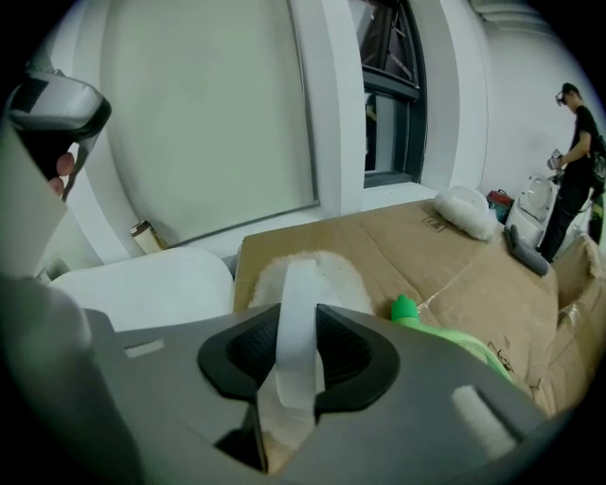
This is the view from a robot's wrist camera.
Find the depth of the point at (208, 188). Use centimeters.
46.8 centimeters from the camera.
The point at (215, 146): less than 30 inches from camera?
Yes.
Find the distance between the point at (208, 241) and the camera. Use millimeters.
Depth: 534 millimeters.
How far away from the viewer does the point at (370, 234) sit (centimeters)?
Somewhere near 27.1 centimeters.
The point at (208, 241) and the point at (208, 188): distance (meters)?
They're about 0.212 meters apart.
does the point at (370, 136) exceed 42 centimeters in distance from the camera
Yes.
